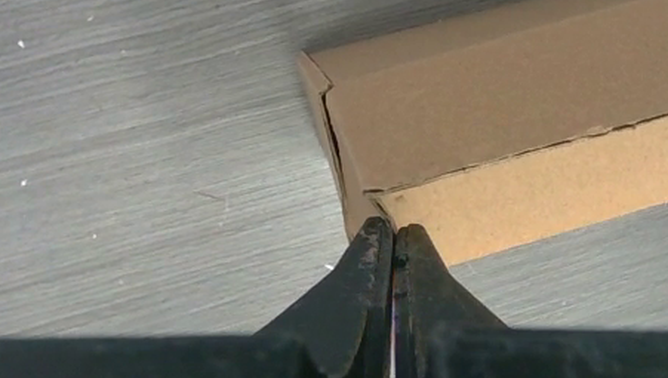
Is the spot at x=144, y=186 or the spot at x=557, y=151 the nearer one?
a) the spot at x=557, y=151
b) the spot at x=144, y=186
a
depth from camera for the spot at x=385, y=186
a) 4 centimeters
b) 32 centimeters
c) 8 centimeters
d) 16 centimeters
d
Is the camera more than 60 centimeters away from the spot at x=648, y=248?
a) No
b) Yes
a
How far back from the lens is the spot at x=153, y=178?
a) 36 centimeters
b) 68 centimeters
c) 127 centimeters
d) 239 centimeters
a
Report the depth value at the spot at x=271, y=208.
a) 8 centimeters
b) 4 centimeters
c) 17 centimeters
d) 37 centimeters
d
